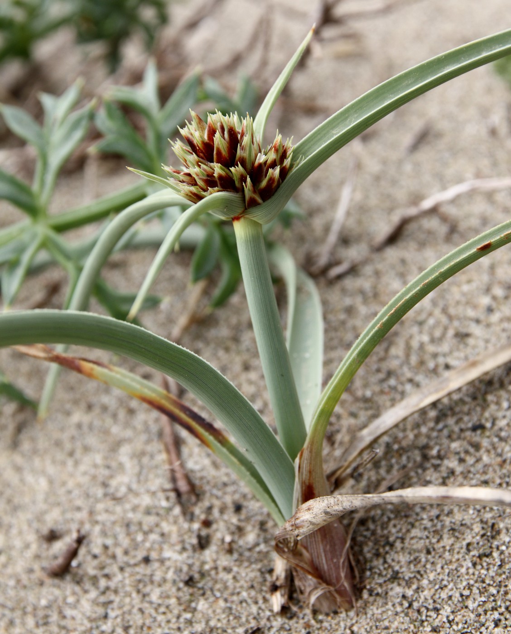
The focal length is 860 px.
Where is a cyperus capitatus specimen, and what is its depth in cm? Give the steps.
Position in the image: (228, 160)
Endpoints: (175, 153), (289, 166)
Apparent size = √((289 − 175)² + (166 − 153)²) = 115 px
True size ≈ 2.5 cm
Depth = focal length × true size ÷ apparent size = 860 × 2.5 ÷ 115 = 18.7 cm
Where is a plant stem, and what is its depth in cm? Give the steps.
Position in the image: (269, 335)
Endpoints: (244, 217), (295, 457)
Apparent size = √((295 − 244)² + (457 − 217)²) = 245 px
True size ≈ 5.7 cm
Depth = focal length × true size ÷ apparent size = 860 × 5.7 ÷ 245 = 20.0 cm
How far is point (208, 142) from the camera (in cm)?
18.6
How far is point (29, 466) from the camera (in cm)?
28.9
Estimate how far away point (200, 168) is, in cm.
18.6
